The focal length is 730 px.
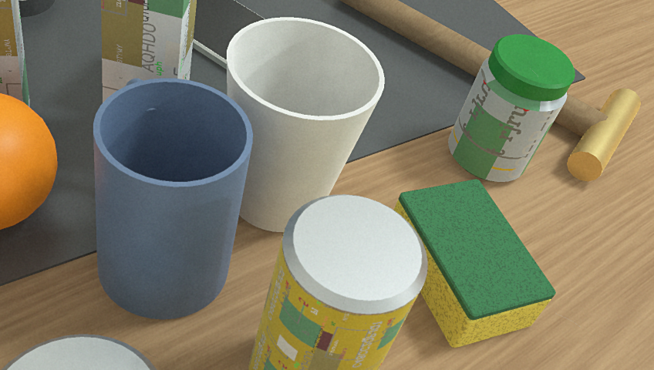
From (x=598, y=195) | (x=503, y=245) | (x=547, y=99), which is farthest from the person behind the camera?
(x=598, y=195)

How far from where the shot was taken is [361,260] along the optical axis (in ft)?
1.031

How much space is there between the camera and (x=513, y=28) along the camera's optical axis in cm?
70.3

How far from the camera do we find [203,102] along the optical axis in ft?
1.270

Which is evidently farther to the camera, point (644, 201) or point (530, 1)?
point (530, 1)

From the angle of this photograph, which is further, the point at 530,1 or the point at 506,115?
the point at 530,1

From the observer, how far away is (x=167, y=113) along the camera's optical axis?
0.394 metres

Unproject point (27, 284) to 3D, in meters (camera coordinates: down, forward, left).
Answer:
(0.056, 0.410, 0.169)

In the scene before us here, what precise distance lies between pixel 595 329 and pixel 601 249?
0.243ft

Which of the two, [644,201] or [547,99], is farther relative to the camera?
[644,201]

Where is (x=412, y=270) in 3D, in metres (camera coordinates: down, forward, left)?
(0.037, 0.316, -0.037)

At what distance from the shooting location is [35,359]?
345 mm

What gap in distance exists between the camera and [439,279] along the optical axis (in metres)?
0.439

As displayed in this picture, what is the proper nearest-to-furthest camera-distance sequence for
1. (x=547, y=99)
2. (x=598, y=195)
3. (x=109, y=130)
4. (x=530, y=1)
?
1. (x=109, y=130)
2. (x=547, y=99)
3. (x=598, y=195)
4. (x=530, y=1)

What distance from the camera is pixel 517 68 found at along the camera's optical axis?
48.6cm

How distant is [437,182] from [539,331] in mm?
132

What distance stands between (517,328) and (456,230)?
72 millimetres

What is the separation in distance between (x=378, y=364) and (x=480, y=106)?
230 mm

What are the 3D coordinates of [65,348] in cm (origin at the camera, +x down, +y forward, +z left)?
(7.9, 35.2, 12.6)

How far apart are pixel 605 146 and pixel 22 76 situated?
1.380 feet

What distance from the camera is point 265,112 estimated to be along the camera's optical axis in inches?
15.20

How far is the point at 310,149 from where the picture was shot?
40.3 cm

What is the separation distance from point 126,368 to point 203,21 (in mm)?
327
